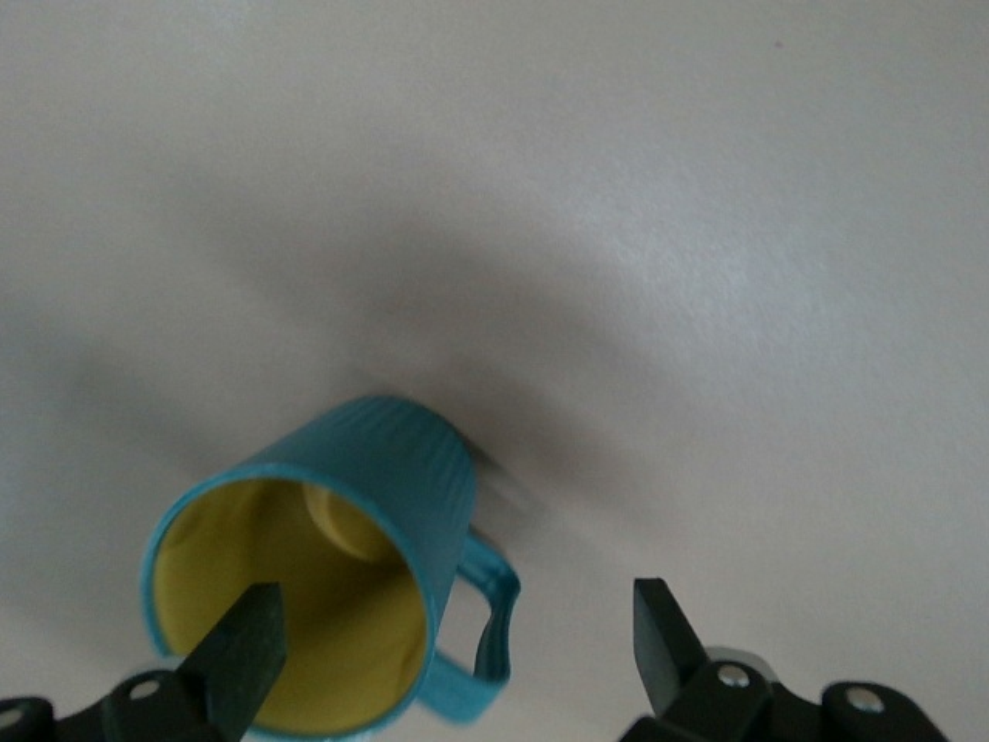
Gripper fingertips — closer to the cup at (387, 466) or the small handle at (490, 616)?
The cup
